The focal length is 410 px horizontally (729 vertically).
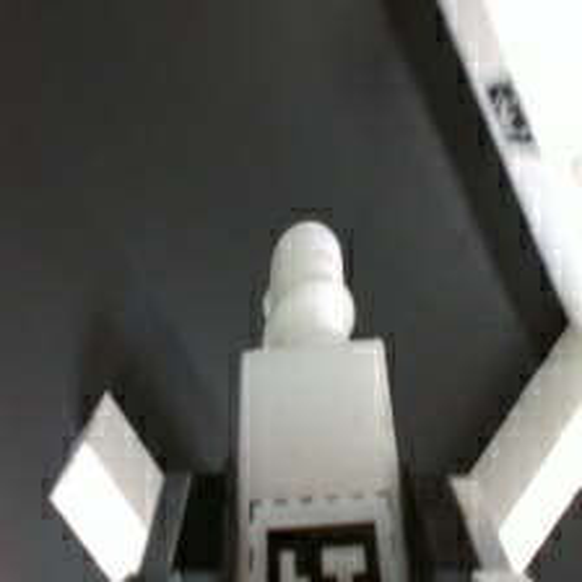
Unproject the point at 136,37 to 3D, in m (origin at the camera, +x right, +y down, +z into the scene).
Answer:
(-0.066, -0.058, 0.171)

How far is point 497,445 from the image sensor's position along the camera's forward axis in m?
0.221

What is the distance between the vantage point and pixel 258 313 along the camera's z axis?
0.641ft

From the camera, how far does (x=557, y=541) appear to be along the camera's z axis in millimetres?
243

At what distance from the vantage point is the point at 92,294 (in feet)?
0.603

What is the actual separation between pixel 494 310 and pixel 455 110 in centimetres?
6.3

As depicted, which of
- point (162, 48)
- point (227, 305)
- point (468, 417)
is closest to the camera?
point (162, 48)

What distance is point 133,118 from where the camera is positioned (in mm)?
175

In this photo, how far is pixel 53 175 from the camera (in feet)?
0.572

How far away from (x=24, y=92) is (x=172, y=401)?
0.316 ft

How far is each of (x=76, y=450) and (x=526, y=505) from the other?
8.15 inches

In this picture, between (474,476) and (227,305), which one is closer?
(227,305)

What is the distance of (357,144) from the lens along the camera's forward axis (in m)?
0.189

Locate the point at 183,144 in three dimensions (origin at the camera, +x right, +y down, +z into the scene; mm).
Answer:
(-49, -35, 179)

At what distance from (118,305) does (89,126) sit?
0.045 m

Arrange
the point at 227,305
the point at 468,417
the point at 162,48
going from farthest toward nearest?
1. the point at 468,417
2. the point at 227,305
3. the point at 162,48

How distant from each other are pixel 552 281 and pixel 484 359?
1.61 inches

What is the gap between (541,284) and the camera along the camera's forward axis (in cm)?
21.3

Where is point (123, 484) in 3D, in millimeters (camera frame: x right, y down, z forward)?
(-71, 46, 170)

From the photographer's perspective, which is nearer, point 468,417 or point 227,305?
point 227,305

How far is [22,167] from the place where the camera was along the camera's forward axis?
17.2 cm

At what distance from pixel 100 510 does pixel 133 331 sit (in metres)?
0.045

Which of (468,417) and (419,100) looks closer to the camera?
(419,100)
